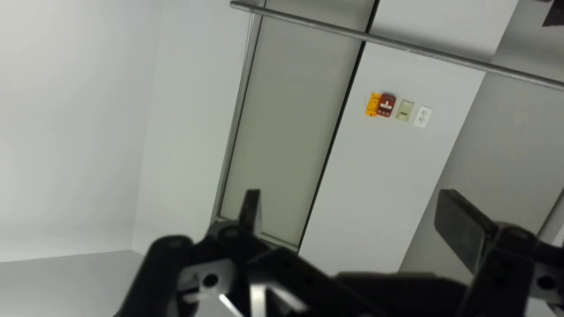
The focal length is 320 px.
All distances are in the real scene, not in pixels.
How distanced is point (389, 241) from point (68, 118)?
230.0 cm

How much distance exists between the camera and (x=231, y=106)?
7.870 ft

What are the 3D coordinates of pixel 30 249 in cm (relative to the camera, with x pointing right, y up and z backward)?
(-172.9, -62.3, -221.1)

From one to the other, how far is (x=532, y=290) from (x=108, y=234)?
3009 mm

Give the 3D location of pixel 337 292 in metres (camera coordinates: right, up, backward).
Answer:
(0.013, -0.032, -0.078)

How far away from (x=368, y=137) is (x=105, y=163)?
1.94 metres

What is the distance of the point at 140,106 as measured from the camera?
2508mm

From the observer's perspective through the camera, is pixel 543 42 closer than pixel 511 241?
No

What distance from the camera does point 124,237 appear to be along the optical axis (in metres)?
2.79

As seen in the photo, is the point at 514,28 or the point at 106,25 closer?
the point at 514,28

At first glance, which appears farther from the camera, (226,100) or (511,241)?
(226,100)

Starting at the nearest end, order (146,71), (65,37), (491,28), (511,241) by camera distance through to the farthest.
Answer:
1. (511,241)
2. (491,28)
3. (65,37)
4. (146,71)

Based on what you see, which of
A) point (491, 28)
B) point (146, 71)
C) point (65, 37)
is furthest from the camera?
point (146, 71)

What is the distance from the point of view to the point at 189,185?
266.0 cm

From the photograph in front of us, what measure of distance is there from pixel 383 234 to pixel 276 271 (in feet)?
7.41

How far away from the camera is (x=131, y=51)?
7.609 feet

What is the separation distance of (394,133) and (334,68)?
0.58m

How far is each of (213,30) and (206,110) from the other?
57.9cm

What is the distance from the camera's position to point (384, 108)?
2.00 m

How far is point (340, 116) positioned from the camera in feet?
7.17

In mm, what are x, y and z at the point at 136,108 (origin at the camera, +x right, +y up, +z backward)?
(-1132, 390, -2499)

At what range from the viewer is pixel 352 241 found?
89.55 inches

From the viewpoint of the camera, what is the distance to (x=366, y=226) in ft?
7.27
